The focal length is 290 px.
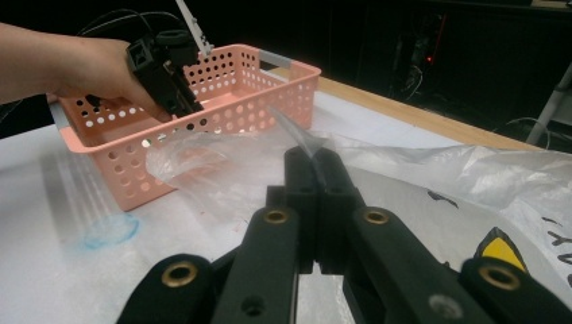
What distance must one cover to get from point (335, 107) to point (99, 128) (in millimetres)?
359

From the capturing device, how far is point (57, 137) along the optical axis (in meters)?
0.430

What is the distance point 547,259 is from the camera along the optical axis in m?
0.225

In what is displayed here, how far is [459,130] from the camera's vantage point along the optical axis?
0.433 m

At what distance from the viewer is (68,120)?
29.4 centimetres

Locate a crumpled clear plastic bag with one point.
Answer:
(433, 182)

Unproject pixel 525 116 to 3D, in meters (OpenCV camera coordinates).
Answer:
(1.148, -0.215, 1.392)

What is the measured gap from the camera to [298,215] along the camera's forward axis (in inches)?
2.86

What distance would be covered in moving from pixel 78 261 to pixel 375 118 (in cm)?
40.4

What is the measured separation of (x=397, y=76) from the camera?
5.882ft

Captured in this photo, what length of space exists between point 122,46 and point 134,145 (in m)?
0.144

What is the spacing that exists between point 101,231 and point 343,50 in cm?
134.8

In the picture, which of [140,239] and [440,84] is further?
[440,84]

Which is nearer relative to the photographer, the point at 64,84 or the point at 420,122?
the point at 64,84

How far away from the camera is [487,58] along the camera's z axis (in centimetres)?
150.7

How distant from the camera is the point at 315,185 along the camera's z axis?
8.5 cm

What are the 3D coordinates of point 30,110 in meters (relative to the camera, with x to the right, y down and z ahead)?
(-0.643, -0.131, 0.734)
